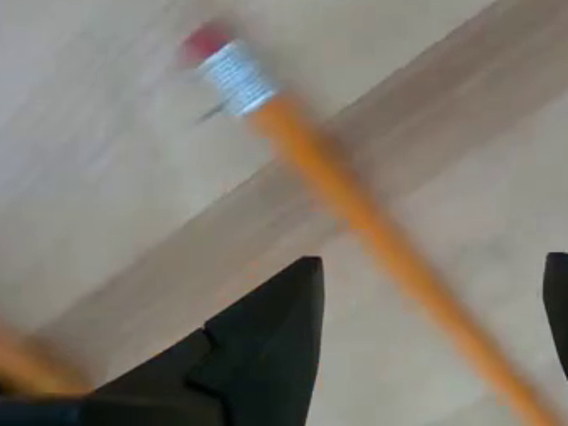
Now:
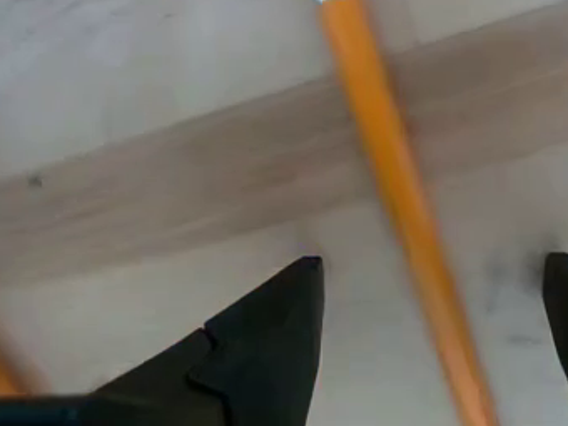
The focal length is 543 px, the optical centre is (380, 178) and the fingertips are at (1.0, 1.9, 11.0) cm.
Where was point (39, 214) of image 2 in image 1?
[115, 313]
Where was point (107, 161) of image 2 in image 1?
[148, 262]
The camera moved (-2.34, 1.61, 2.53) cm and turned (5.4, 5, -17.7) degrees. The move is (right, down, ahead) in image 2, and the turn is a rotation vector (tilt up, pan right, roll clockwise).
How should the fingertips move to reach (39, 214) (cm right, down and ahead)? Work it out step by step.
In image 1: (115, 313)
Lens distortion: small
Corrected for the turn = (115, 313) rotated by (-5.4, -5, 17.7) degrees = (8, 274)
Parallax in y = 274 - 214 = 60 px
Pixels from centre = 274 - 178 = 96 px
Depth = (focal length * move down - pixels from centre * move ahead) / parallax = (543 * 1.61 - 96 * 2.53) / 60 = (874.23 - 242.88) / 60 = 631.35 / 60 = 10.5 cm
Right of the camera = (x - centre x) * depth / focal length = (39 - 380) * 10.5 / 543 = -6.6 cm
Down from the camera = (y - centre y) * depth / focal length = (214 - 178) * 10.5 / 543 = 0.7 cm
From the fingertips = (right, down, depth) - fingertips = (-6.6, 0.7, 10.5) - (1.0, 1.9, 11.0) = (-7.6, -1.2, -0.5) cm
If I closed now, would that point be between the fingertips? no
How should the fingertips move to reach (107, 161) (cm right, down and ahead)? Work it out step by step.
In image 1: (148, 262)
Lens distortion: small
Corrected for the turn = (148, 262) rotated by (-5.4, -5, 17.7) degrees = (63, 232)
Parallax in y = 232 - 161 = 71 px
Pixels from centre = 232 - 178 = 54 px
Depth = (focal length * move down - pixels from centre * move ahead) / parallax = (543 * 1.61 - 54 * 2.53) / 71 = (874.23 - 136.62) / 71 = 737.61 / 71 = 10.4 cm
Right of the camera = (x - centre x) * depth / focal length = (107 - 380) * 10.4 / 543 = -5.2 cm
Down from the camera = (y - centre y) * depth / focal length = (161 - 178) * 10.4 / 543 = -0.3 cm
From the fingertips = (right, down, depth) - fingertips = (-5.2, -0.3, 10.4) - (1.0, 1.9, 11.0) = (-6.2, -2.2, -0.6) cm
If I closed now, would that point be between the fingertips? no
